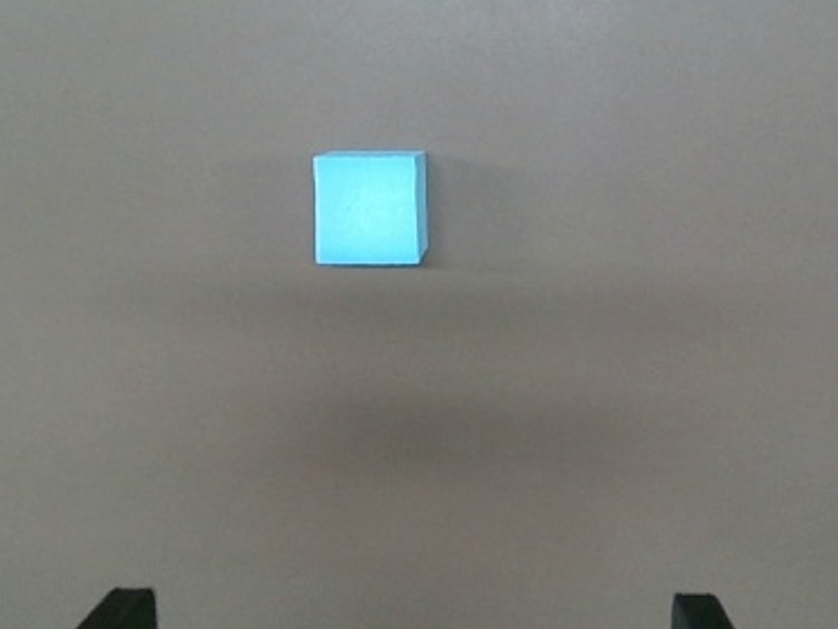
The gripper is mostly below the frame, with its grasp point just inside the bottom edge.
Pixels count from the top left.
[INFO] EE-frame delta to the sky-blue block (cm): left 5.0, up 8.4, forward 34.0
